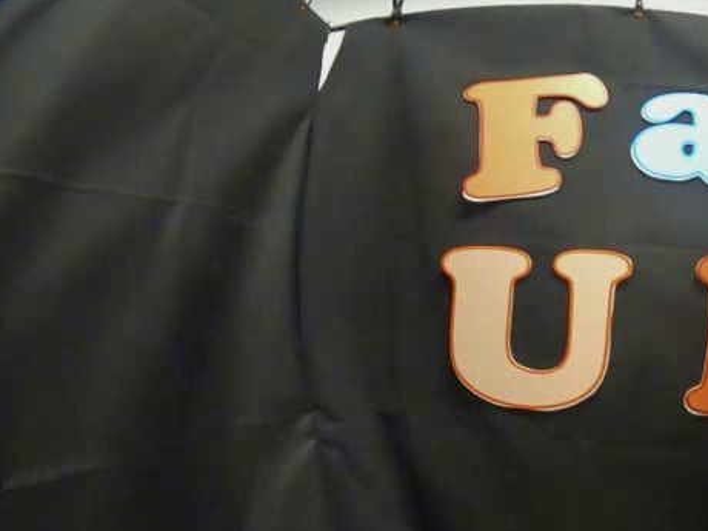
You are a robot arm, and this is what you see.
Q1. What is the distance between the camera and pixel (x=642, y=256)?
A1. Estimated at 72.8cm.

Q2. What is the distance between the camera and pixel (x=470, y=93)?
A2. Estimated at 97.4cm.

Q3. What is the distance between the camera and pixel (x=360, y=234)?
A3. Estimated at 98.0cm.

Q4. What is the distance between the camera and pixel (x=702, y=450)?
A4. Estimated at 60.3cm.

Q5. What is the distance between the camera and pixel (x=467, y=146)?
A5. Estimated at 94.1cm.

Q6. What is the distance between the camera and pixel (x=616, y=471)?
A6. Estimated at 67.5cm.

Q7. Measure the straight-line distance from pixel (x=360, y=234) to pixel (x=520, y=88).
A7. It comes to 46.6cm.

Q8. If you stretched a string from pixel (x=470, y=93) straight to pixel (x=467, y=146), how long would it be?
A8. I'd say 15.2cm.

